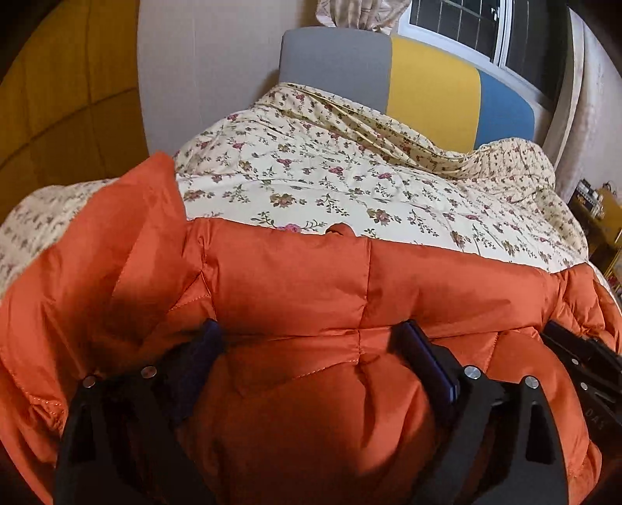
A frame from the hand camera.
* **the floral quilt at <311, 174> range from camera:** 431 millimetres.
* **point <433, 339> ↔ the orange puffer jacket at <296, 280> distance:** 76 millimetres.
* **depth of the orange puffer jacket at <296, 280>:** 105 millimetres.
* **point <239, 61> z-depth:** 847 millimetres.
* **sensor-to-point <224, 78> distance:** 912 millimetres.
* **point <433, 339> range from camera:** 108 millimetres.
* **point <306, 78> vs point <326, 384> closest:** Point <326, 384>.
